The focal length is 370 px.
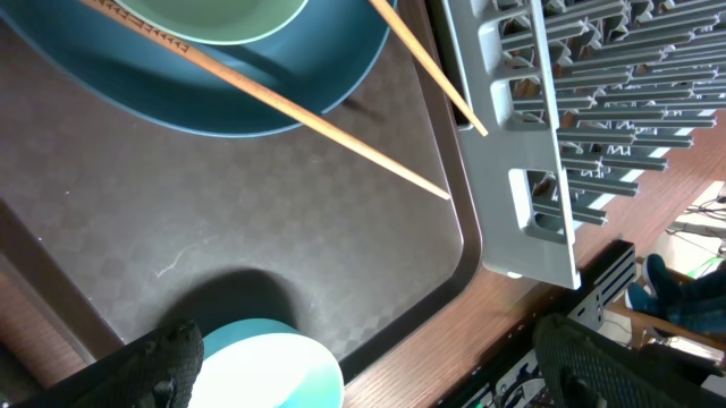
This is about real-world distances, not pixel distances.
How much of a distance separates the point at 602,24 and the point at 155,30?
432 mm

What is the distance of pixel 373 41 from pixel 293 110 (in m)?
0.068

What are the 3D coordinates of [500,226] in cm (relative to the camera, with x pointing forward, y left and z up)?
(33.4, -12.3, -1.9)

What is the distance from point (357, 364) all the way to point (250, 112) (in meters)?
0.227

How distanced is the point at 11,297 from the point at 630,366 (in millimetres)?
275

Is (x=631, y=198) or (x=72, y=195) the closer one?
(x=72, y=195)

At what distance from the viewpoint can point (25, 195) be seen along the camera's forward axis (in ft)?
0.634

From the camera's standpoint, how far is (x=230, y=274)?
0.840 feet

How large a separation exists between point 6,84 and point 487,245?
36.2 centimetres

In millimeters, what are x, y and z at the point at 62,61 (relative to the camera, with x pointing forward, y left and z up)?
(156, 129, 61)

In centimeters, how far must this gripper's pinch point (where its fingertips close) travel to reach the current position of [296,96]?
17.3

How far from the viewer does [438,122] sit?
1.027 ft

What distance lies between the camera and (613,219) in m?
0.506

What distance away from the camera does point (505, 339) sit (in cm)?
43.2

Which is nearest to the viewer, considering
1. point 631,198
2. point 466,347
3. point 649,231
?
point 466,347

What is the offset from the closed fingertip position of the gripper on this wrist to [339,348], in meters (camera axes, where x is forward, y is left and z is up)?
(0.219, 0.021, -0.089)

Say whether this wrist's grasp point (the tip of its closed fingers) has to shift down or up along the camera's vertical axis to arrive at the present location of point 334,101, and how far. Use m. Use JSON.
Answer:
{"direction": "up", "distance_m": 0.092}

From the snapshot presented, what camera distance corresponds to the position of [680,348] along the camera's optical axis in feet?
1.187

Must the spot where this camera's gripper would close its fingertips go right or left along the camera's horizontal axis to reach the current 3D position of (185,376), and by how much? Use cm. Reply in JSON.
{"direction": "left", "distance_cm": 4.2}

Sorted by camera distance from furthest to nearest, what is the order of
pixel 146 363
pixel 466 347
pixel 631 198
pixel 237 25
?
pixel 631 198, pixel 466 347, pixel 237 25, pixel 146 363

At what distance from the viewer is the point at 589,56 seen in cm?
38.7

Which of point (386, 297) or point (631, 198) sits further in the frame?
point (631, 198)

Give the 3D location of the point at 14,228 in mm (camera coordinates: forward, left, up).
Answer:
(191, 184, -12)

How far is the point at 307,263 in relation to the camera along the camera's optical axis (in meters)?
0.284

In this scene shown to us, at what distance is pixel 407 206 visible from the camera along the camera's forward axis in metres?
0.322

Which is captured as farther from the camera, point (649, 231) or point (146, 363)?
point (649, 231)

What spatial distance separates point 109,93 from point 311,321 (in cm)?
20.7
